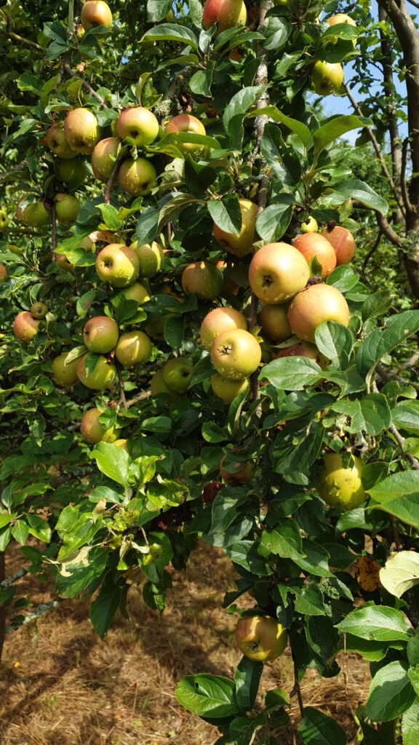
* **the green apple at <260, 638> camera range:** 783 millimetres
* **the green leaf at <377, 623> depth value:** 578 millimetres
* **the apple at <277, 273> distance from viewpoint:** 655 millimetres
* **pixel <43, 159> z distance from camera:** 1107 millimetres
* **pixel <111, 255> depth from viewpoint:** 831 millimetres
